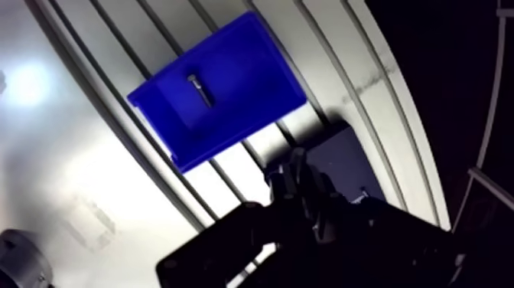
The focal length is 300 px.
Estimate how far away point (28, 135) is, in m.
0.354
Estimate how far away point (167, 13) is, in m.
0.313
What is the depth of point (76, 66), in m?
0.333
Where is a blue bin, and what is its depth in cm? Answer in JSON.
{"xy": [236, 64], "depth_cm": 33.3}
